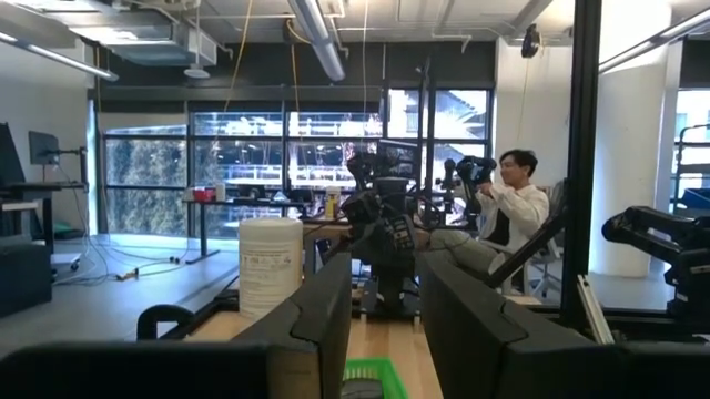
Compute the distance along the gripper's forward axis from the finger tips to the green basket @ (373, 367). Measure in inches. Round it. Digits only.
10
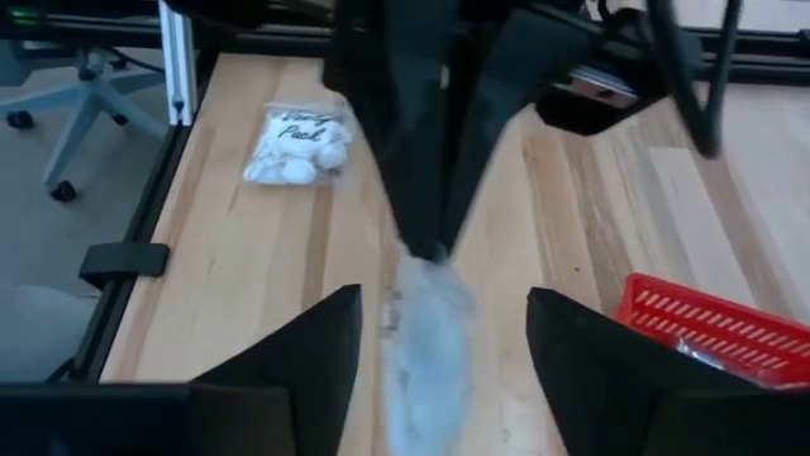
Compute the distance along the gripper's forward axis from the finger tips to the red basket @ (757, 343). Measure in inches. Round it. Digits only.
6
